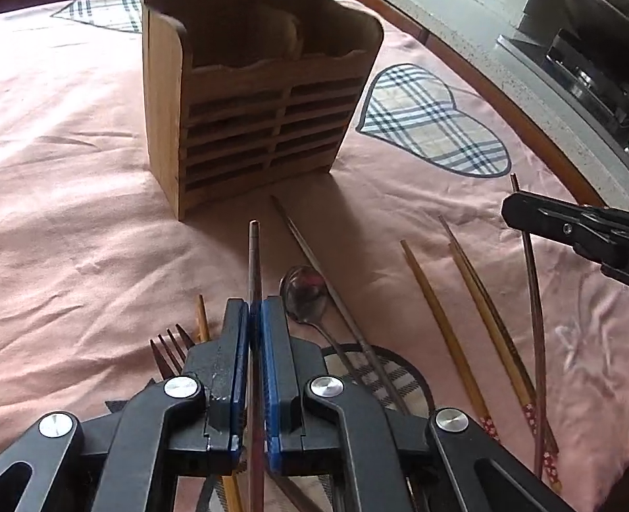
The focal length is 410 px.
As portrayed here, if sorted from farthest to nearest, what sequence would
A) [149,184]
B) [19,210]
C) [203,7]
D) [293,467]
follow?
1. [149,184]
2. [19,210]
3. [203,7]
4. [293,467]

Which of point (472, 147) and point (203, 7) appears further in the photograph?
point (472, 147)

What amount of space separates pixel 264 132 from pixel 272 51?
5.5 centimetres

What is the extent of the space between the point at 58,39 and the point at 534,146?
0.64 meters

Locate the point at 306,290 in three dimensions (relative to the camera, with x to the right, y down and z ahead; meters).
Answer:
(-0.004, 0.021, 0.247)

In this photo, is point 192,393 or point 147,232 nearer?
point 192,393

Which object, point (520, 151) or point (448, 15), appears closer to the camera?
point (520, 151)

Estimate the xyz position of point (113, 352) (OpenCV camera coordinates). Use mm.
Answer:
(-109, 57, 202)

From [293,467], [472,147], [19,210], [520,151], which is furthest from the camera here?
[520,151]

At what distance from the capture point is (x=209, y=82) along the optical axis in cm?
19.5

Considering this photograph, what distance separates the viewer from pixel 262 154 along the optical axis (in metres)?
0.27

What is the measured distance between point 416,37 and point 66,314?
0.69 metres

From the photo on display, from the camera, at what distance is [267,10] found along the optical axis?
21.2 cm

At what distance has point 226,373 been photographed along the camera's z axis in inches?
3.40

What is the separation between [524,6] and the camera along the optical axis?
0.69 meters

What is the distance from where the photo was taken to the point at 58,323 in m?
0.20

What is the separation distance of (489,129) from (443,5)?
1.157 feet

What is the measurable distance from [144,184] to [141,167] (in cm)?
1.9

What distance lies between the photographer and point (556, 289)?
0.33m

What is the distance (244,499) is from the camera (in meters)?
0.18

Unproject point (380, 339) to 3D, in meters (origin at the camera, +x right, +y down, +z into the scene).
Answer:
(0.044, 0.054, 0.262)

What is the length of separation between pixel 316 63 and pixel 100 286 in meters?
0.19

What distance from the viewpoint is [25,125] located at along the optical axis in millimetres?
271
